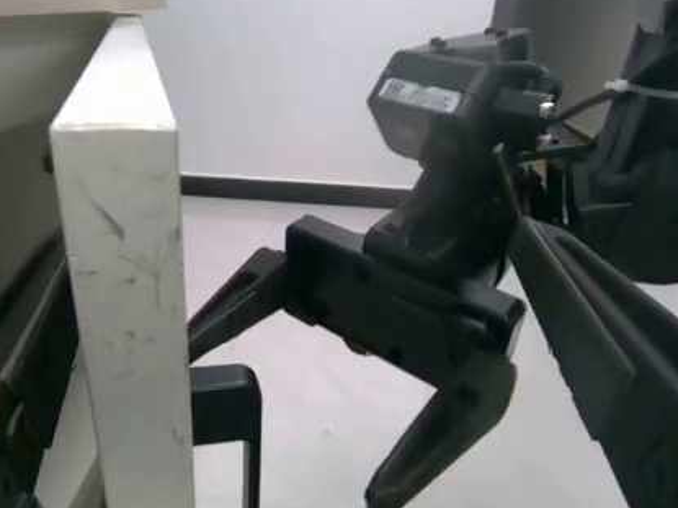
(1) How far does the point at (237, 43) sit from the point at (360, 2)? I need it in cm.
Solution: 35
(2) What's the z-distance of the point at (378, 22) from the camera? I need it in cm.
Solution: 147
(3) Say the depth of the point at (304, 40). I need it in cm.
Solution: 139
(4) Find out if the point at (303, 13) is farther than 78 cm from the camera
Write 1 for yes and 0 for no.
Solution: 1
(5) Guess how far the point at (319, 82) is from the lens. I need it in cm.
Solution: 141
(6) I want to know how far the point at (378, 22) is from the point at (319, 82). I need it in cm.
Solution: 25
